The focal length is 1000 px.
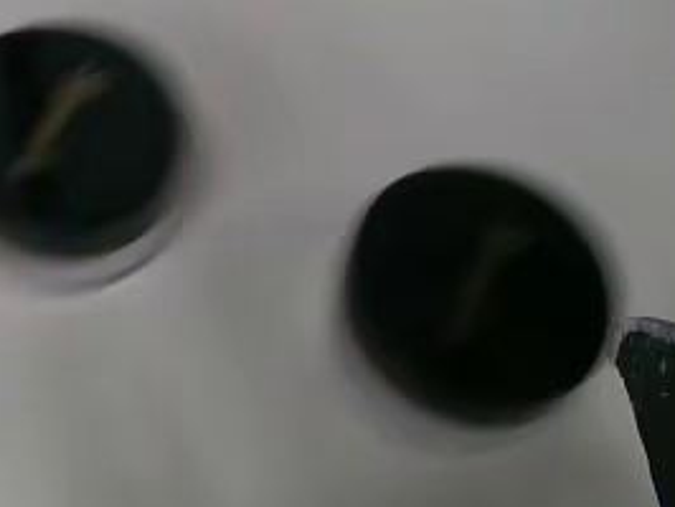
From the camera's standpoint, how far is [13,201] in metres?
0.186

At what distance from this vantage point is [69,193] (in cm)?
18.8

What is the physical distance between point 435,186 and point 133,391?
7.1 centimetres

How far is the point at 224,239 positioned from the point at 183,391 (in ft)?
0.119

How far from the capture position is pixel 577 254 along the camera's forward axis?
0.193 metres

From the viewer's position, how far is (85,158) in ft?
0.629

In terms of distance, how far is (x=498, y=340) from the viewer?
18.1 cm

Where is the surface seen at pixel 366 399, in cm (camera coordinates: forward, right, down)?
(19.7, 0.5, 2.8)

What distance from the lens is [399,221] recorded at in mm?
193

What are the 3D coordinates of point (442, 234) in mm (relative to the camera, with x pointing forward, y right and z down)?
(192, 19, -4)

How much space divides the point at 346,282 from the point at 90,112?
61 mm

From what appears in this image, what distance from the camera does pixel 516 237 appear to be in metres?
0.193

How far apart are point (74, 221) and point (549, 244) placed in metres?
0.089

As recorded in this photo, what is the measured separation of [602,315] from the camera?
188 mm

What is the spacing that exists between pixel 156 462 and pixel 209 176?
6.7 cm

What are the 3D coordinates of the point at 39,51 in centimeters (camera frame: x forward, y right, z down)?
(20.1, -6.2, -4.2)

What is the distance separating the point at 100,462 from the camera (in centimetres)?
18.4
